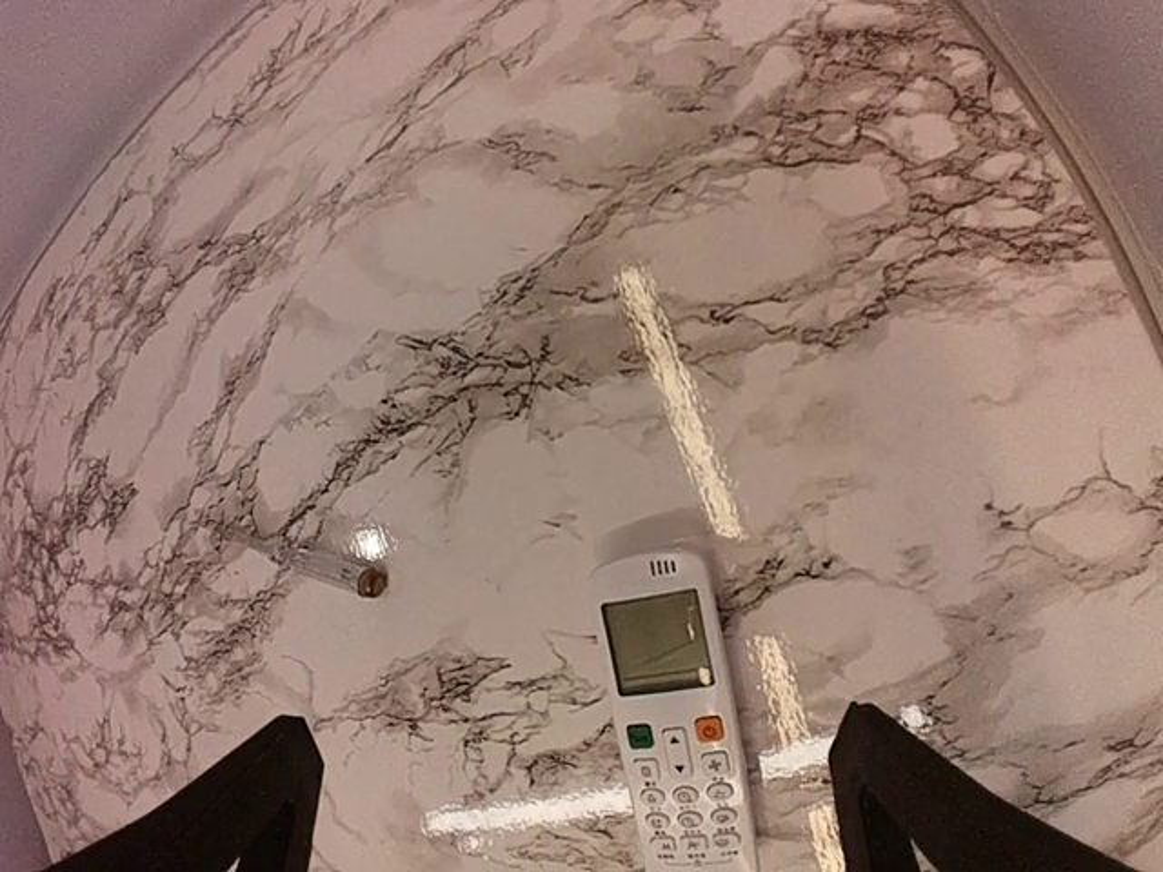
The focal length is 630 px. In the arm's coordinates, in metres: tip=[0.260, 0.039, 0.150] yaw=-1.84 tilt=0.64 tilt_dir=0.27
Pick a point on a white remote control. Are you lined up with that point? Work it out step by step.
White remote control: at (676, 722)
Where the gripper would land if it went straight down: (703, 603)
Offset right in the image ≈ -0.008 m
Offset up in the image ≈ -0.045 m
Image right, in the arm's axes = (cos(yaw), sin(yaw)) = (cos(-1.84), sin(-1.84)) = (-0.266, -0.964)
Image up, in the arm's axes = (-sin(yaw), cos(yaw)) = (0.964, -0.266)
Move = offset right × image right + offset up × image up = -0.008 × (-0.266, -0.964) + (-0.045) × (0.964, -0.266) = (-0.041, 0.020) m
Target = tip + move = (0.260, 0.039) + (-0.041, 0.020) = (0.219, 0.059) m
Distance to move = √((-0.041)² + 0.020²) = 0.046 m
Lined up (within 0.02 m)? 0.046 ≥ 0.02, so no
